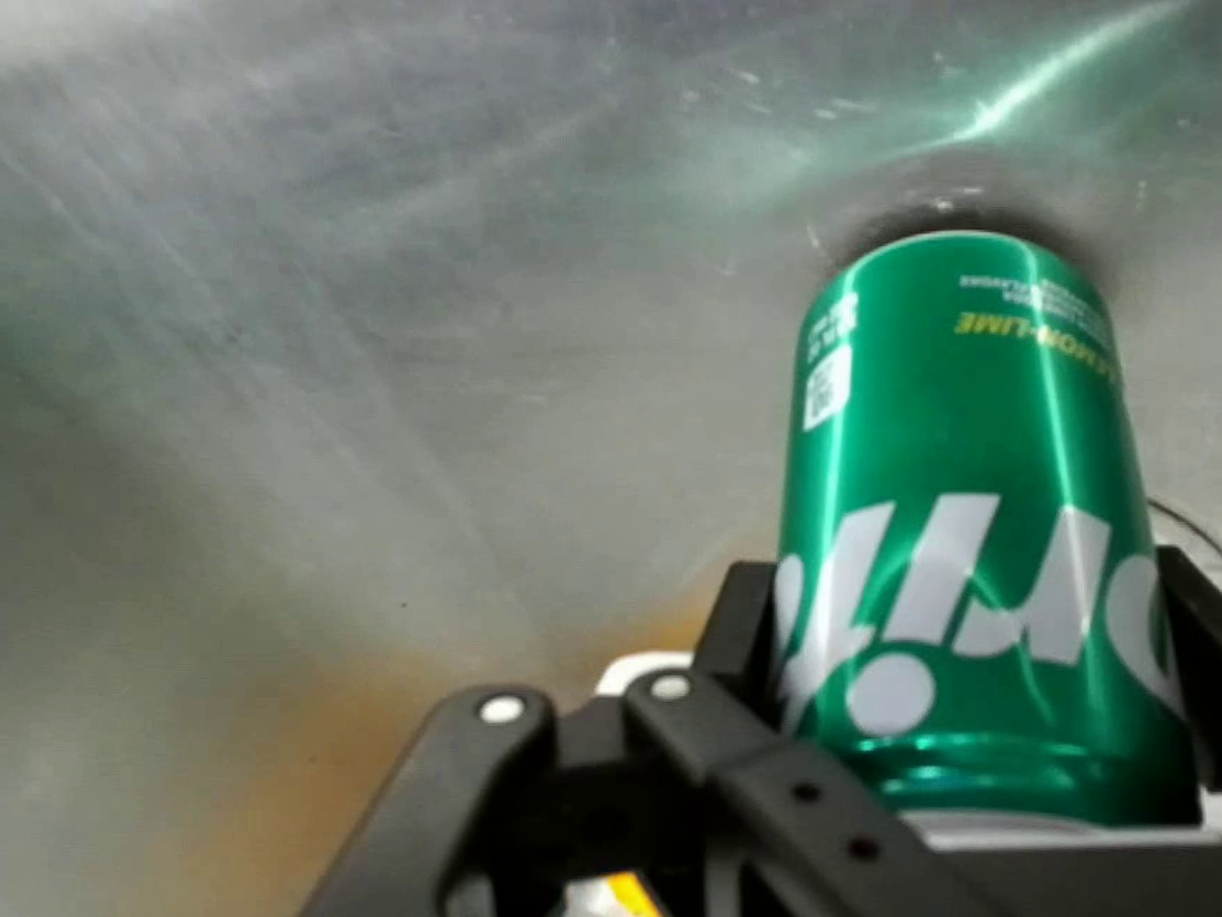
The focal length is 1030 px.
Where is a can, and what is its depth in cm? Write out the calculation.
Pixel: (962, 421)
Edge pixels: (778, 561), (1149, 518)
Span in the image = sqrt((1149 - 778)**2 + (561 - 518)**2) = 373 px
Real span ~ 4.9 cm
Depth = focal length * real span / span in the image = 1030 * 4.9 / 373 = 13.5 cm
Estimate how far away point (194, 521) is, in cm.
22.7
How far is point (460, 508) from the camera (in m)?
0.25
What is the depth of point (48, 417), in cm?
19.9
